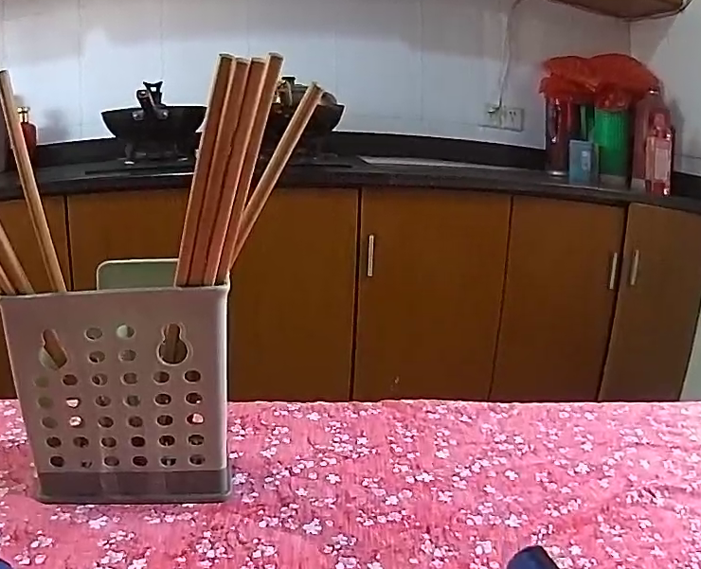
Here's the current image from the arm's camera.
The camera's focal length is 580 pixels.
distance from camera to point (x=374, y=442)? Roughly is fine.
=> The camera is 0.44 metres from point (x=374, y=442).
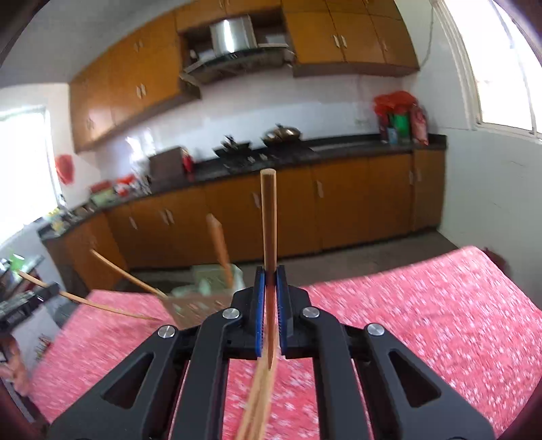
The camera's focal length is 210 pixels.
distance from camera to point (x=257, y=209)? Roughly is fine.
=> The camera is 1.48 metres from point (x=257, y=209).
